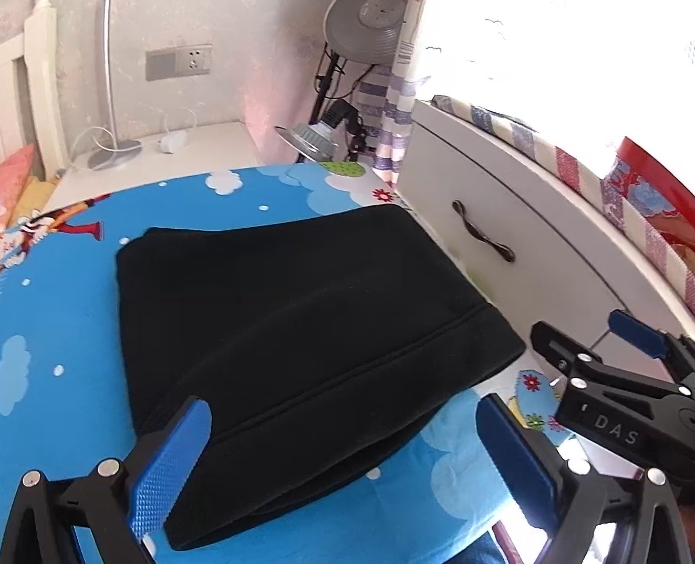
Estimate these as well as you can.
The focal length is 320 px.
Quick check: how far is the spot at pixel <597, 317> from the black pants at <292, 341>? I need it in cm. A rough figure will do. 30 centimeters.
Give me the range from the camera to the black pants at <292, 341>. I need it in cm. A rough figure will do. 22 centimeters.
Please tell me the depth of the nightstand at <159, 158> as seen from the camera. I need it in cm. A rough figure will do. 60 centimeters.
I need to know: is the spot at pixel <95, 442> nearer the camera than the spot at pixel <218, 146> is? Yes.
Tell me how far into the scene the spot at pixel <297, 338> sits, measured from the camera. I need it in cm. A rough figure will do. 22 centimeters.
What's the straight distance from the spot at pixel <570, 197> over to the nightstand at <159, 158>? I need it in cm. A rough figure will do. 75 centimeters.
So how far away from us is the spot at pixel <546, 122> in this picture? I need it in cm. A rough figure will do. 34 centimeters.
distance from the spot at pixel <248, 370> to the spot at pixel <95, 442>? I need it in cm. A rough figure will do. 16 centimeters.
